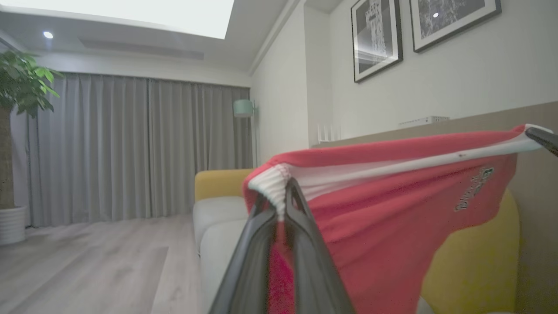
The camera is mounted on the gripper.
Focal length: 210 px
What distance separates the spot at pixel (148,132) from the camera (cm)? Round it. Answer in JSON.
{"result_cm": 312}
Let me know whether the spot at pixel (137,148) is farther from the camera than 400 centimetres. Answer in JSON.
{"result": false}
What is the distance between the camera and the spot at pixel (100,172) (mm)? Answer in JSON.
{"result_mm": 2868}
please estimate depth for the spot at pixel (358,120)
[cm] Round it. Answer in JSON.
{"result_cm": 172}
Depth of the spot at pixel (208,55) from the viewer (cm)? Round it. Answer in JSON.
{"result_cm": 313}
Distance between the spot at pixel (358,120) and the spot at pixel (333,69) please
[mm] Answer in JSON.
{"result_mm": 625}
